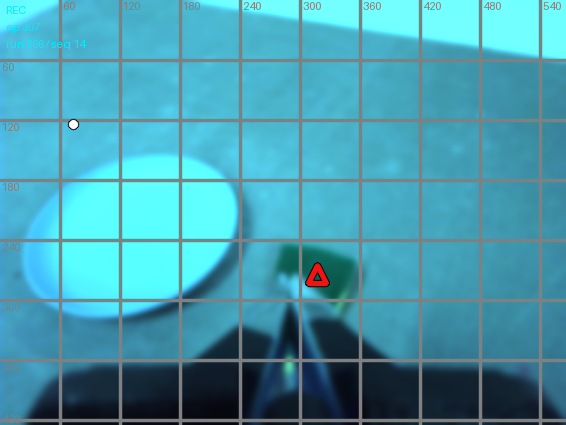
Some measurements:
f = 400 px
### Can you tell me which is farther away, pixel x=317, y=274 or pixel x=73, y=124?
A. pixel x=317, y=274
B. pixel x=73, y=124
B

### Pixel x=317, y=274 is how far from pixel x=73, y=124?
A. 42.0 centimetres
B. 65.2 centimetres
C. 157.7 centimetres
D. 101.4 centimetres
A

